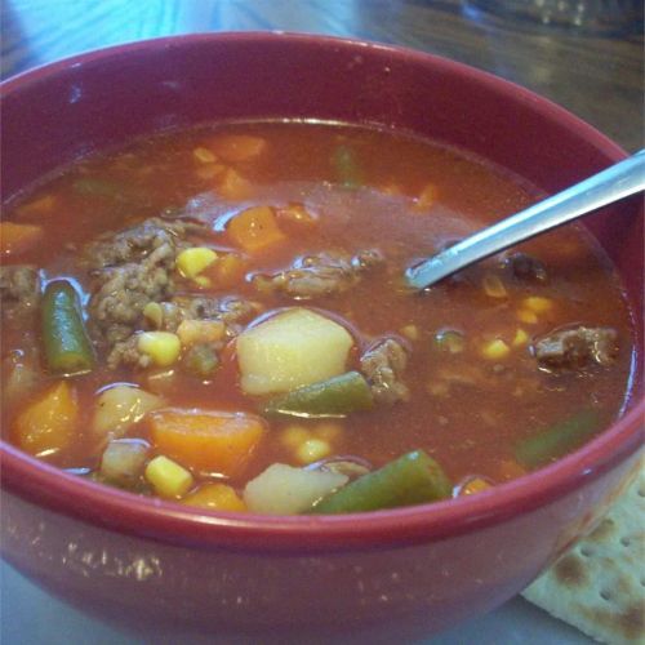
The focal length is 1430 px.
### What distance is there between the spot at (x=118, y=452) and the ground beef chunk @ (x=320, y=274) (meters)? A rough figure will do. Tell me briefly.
Around 0.08 m.

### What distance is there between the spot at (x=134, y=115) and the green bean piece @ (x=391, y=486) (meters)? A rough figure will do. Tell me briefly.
Around 0.17 m.

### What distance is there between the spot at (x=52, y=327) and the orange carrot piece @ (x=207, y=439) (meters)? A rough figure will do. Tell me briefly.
Around 0.05 m.

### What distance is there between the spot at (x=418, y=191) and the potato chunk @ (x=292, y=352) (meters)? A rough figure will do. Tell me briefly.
Around 0.09 m.

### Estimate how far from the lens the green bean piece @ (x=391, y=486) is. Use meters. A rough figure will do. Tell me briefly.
About 0.28 m.

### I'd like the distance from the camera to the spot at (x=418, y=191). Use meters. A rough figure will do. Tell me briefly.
Maybe 0.40 m.

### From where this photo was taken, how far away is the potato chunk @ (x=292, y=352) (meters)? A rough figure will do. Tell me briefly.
Estimated at 0.32 m.

